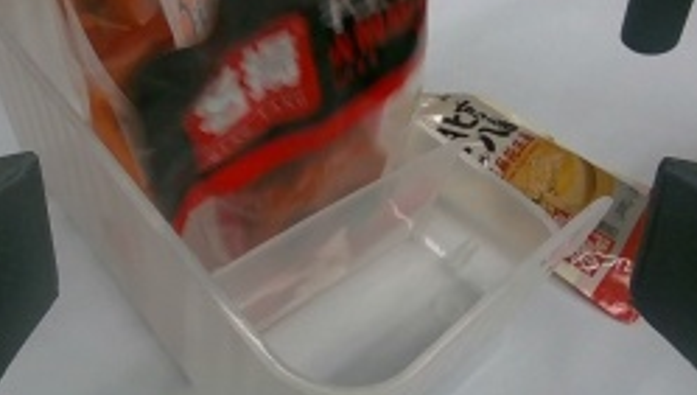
Operator: I'm trying to figure out if the dark snack packet seen at x=298, y=113 or the spot at x=18, y=292 is closer to the camera. Which?
Robot: The spot at x=18, y=292.
Operator: camera to the spot at x=648, y=15 distance pls
I need it in centimetres.
Robot: 25.4 cm.
Operator: If I'm looking through this camera, how far away is the spot at x=32, y=119 in centimetres?
Robot: 22.4 cm.
Operator: Work out how far the spot at x=547, y=169 is from the camera's viewpoint. I need it in centimetres.
Robot: 31.9 cm.
